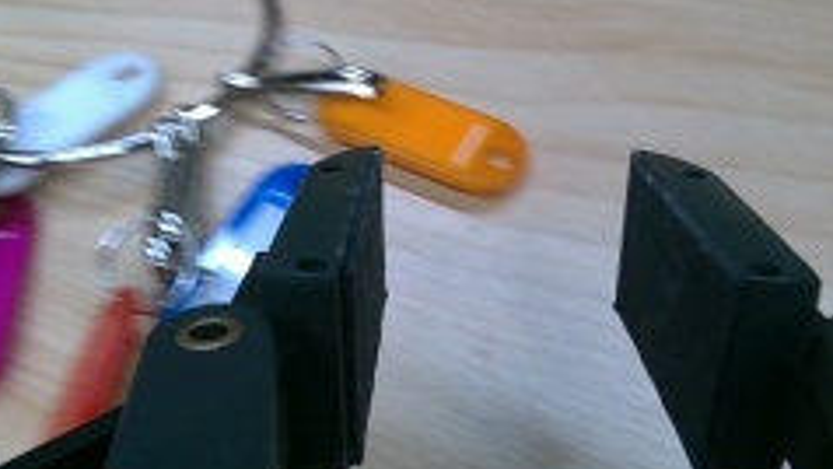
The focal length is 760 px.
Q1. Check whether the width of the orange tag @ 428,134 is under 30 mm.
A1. Yes

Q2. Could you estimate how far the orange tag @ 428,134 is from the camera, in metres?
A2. Approximately 0.161 m

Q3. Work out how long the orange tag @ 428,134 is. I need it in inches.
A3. Approximately 1.8 in

